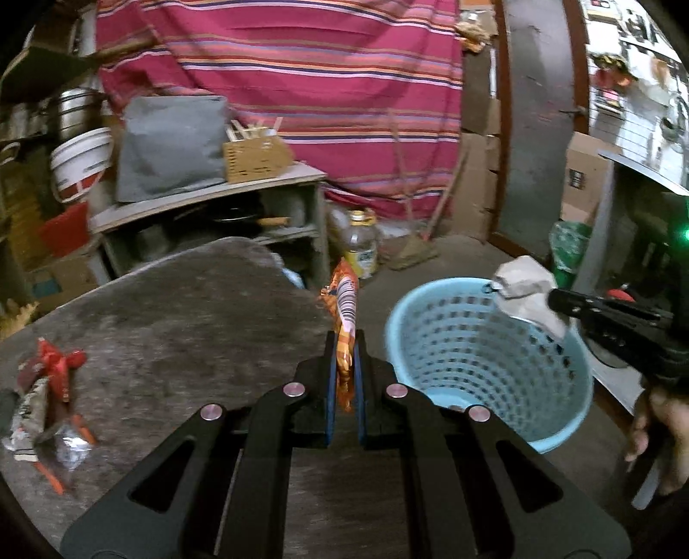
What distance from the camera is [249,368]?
0.235m

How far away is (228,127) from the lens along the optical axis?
0.693 meters

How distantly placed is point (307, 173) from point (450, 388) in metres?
0.709

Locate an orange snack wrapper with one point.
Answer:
(345, 310)

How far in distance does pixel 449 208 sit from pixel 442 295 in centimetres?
143.6

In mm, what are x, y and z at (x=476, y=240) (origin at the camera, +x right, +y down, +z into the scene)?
(885, -226, 1626)

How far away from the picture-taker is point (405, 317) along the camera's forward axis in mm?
288

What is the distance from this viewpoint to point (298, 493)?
0.137 meters

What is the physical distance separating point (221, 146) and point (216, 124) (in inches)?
3.09

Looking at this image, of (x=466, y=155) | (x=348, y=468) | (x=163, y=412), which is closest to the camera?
(x=348, y=468)

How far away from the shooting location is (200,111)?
24.26 inches

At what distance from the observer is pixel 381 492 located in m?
0.135

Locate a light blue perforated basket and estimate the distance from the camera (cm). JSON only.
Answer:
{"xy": [465, 340], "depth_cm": 37.9}

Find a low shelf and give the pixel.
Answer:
(207, 202)

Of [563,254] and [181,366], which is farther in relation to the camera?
[563,254]

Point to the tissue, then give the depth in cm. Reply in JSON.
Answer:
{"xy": [523, 284], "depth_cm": 19.6}

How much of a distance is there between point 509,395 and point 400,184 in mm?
1231

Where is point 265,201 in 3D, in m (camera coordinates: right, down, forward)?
(-0.283, -0.263, 0.902)

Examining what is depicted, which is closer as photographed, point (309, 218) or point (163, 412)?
point (163, 412)

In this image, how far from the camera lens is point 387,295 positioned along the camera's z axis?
3.822 feet

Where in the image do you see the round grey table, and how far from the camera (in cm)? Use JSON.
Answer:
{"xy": [181, 310], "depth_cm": 30.9}

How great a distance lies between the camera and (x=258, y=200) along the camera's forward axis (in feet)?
2.922
